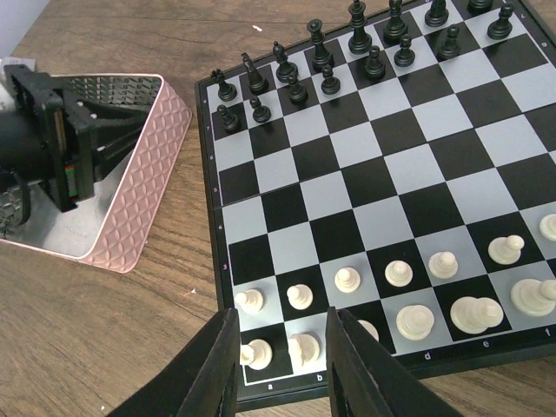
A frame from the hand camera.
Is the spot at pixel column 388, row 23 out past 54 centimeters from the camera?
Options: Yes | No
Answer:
No
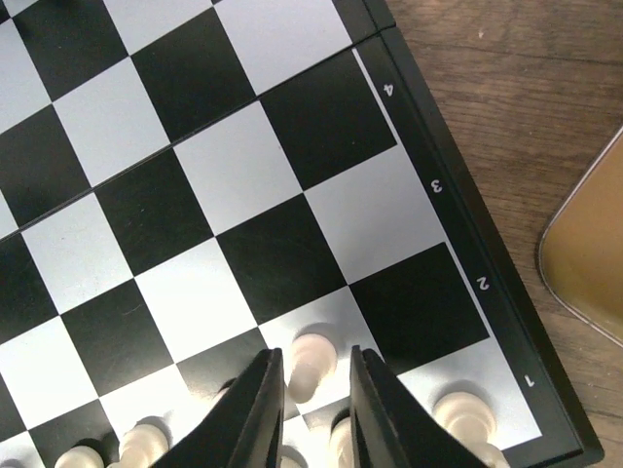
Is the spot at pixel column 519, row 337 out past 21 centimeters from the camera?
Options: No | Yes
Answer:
No
